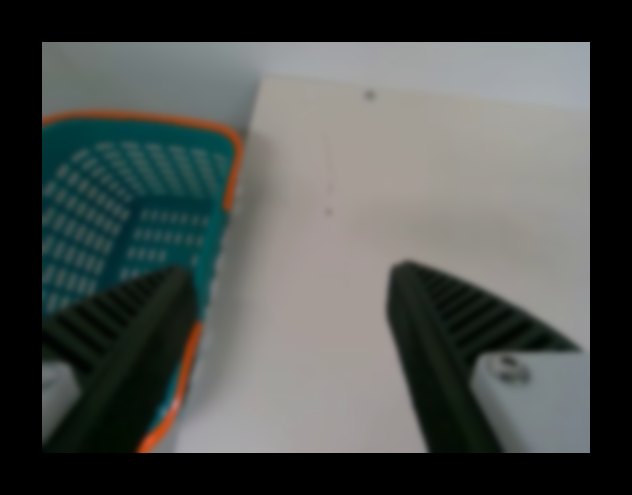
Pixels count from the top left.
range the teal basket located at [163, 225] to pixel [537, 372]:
0.542 metres.
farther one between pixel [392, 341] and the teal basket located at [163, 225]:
The teal basket located at [163, 225].
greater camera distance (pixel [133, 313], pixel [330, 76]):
Pixel [330, 76].
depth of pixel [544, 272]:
0.401 metres.
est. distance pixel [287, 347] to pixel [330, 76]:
0.386 metres.
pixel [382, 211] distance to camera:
0.427 metres.
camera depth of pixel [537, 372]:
0.066 metres.
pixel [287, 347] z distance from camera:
0.363 metres.
